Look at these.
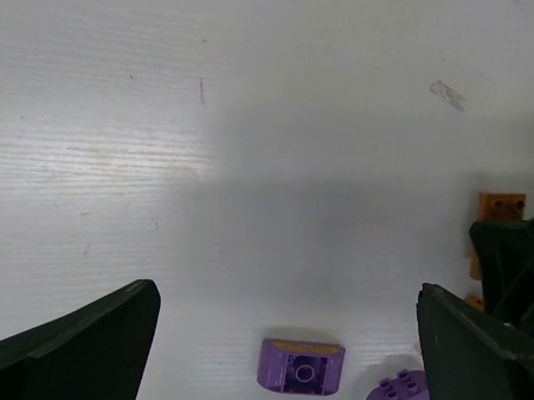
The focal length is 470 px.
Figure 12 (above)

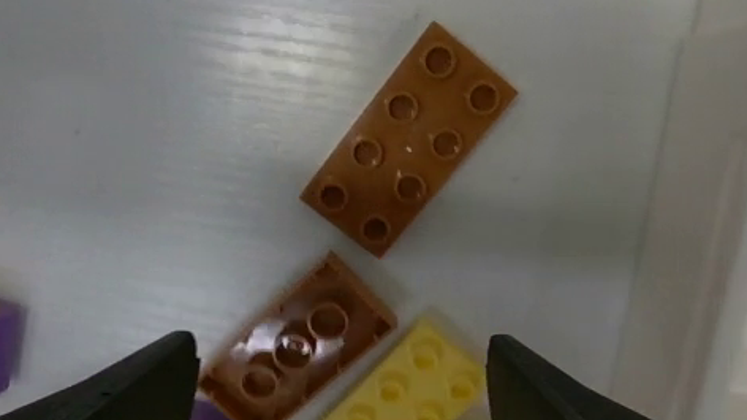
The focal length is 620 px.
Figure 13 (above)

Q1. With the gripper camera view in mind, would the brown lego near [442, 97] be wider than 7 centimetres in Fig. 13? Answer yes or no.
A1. No.

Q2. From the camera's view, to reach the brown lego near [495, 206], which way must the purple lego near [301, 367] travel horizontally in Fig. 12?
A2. right

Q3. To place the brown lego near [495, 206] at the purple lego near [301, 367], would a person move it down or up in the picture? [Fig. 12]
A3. down

